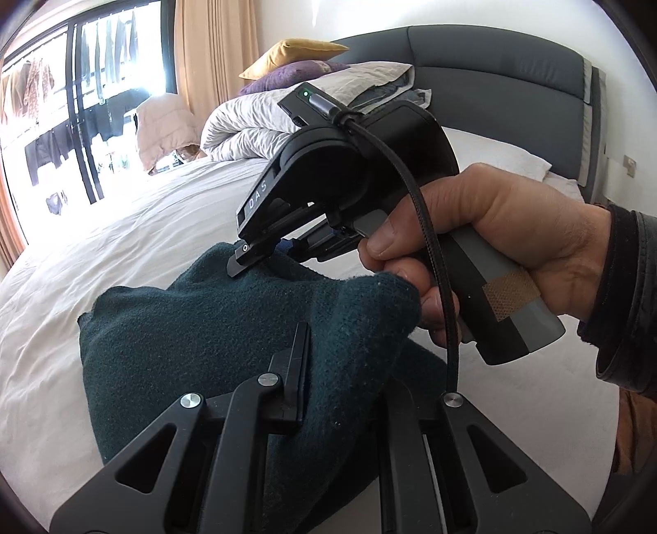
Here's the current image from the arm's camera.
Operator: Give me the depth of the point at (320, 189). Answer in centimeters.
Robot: 12.9 cm.
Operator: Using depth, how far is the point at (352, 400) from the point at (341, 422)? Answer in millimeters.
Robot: 7 mm.
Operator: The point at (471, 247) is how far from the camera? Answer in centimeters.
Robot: 11.0 cm.
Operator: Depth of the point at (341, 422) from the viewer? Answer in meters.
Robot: 0.064 m.
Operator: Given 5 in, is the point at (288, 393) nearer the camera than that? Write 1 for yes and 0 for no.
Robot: 1
